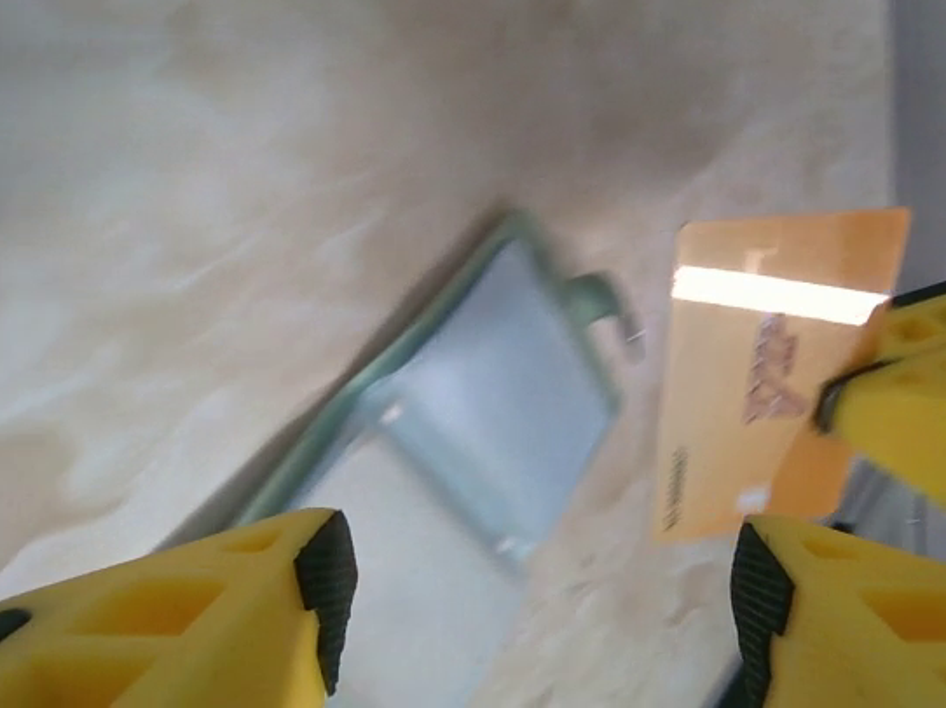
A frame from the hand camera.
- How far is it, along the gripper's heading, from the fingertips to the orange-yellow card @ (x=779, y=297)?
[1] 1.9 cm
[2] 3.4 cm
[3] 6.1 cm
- 3
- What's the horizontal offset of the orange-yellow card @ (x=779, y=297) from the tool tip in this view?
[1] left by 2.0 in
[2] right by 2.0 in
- 2
